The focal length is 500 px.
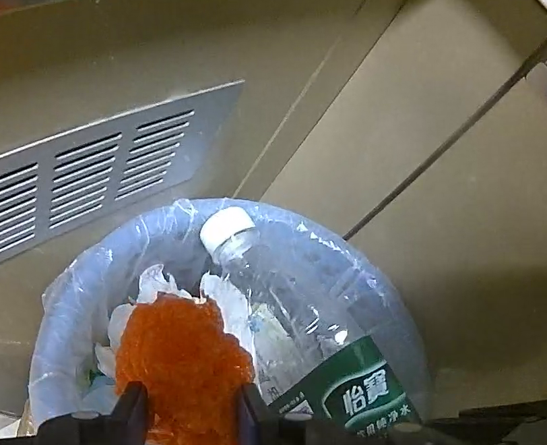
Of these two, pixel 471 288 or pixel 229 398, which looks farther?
pixel 471 288

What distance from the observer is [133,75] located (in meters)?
0.167

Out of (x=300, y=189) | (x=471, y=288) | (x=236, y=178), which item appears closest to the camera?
(x=471, y=288)

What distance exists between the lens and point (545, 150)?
0.752 ft

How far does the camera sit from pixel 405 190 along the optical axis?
30.6 centimetres

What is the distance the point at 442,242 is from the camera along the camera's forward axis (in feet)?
0.982

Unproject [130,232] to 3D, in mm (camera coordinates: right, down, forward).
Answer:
(-79, 5, 269)

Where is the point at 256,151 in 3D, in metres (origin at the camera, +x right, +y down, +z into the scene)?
(-0.010, -0.044, 0.310)

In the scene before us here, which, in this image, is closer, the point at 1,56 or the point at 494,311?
the point at 1,56

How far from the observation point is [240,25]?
0.599 feet

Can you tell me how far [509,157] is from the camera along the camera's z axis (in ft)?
0.808

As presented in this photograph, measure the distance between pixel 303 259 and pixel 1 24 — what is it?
25.8cm

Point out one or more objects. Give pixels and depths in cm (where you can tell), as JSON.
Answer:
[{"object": "orange mesh ball", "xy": [183, 367]}, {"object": "pale blue trash bin", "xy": [67, 317], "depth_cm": 23.3}, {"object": "bottle", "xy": [314, 344]}]

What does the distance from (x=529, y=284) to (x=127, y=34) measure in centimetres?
24.3

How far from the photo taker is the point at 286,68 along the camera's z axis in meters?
0.237

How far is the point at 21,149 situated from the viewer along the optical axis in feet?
0.517

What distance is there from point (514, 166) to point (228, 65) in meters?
0.157

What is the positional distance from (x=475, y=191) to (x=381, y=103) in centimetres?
7.6
